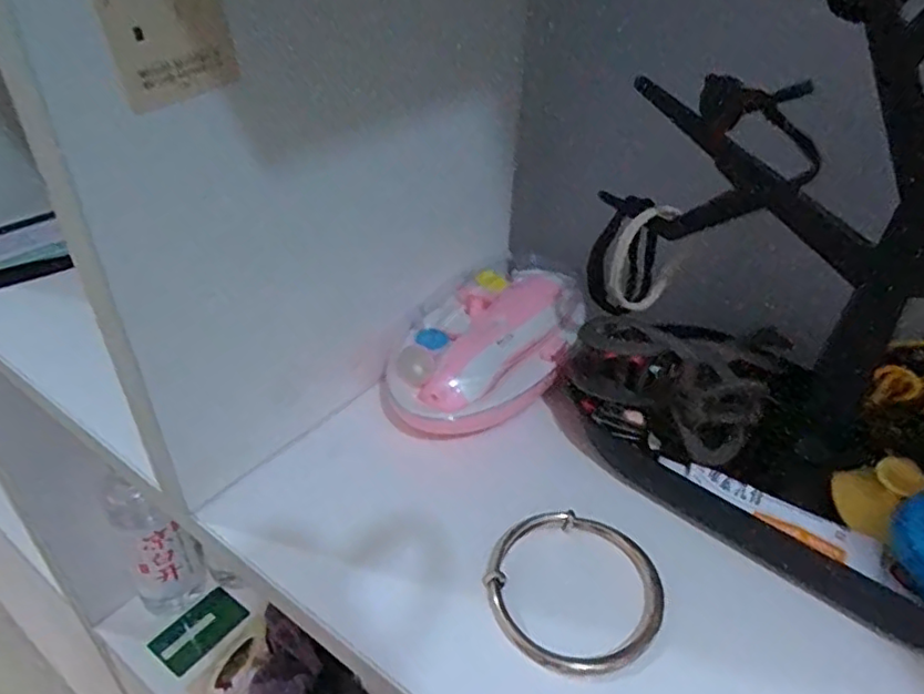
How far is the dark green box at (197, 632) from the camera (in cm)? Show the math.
Edges: (161, 662), (234, 598)
Real span ~ 9.9 cm
Span in pixels = sqrt((234 - 161)**2 + (662 - 598)**2) = 97 px
Focal length ~ 670 px
Distance = focal length * real span / span in pixels = 670 * 9.9 / 97 = 68.4 cm
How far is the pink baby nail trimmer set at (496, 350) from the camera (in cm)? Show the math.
Edges: (398, 422), (575, 281)
Real span ~ 12.1 cm
Span in pixels = sqrt((575 - 398)**2 + (422 - 281)**2) = 226 px
Distance = focal length * real span / span in pixels = 670 * 12.1 / 226 = 35.9 cm
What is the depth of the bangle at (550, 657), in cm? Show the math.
Edges: (484, 588), (664, 588)
Real span ~ 7.1 cm
Span in pixels = 664 - 484 = 180 px
Distance = focal length * real span / span in pixels = 670 * 7.1 / 180 = 26.4 cm
